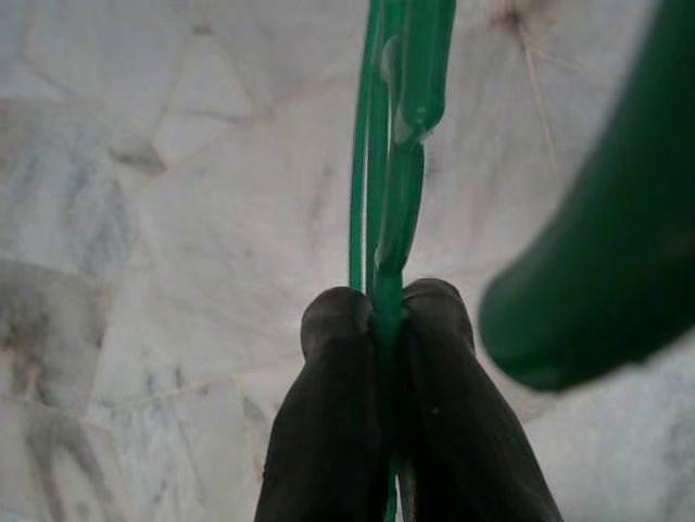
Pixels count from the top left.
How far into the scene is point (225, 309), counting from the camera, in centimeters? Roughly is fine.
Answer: Looks like 77 cm.
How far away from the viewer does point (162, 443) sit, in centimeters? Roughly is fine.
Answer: Approximately 86 cm.
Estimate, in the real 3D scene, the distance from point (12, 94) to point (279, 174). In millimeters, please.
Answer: My estimate is 593 mm.
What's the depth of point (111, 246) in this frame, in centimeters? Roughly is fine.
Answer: Close to 81 cm.
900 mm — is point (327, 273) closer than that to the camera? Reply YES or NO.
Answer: YES.
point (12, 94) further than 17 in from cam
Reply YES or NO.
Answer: YES.
